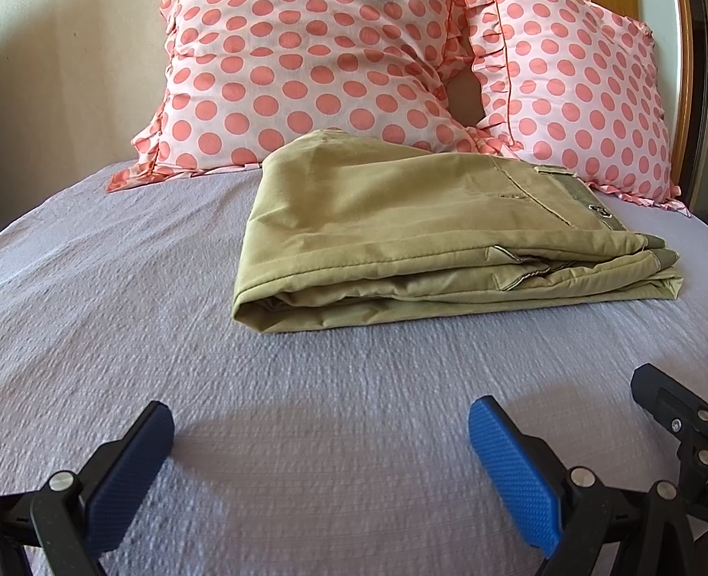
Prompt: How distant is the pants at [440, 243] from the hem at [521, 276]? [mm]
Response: 44 mm

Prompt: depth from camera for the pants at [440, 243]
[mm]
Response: 151 mm

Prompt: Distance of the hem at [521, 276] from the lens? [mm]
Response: 155 mm

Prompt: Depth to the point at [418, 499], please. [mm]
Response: 92 mm

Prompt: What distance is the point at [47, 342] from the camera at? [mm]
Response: 131 mm

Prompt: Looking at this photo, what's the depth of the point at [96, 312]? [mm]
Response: 154 mm

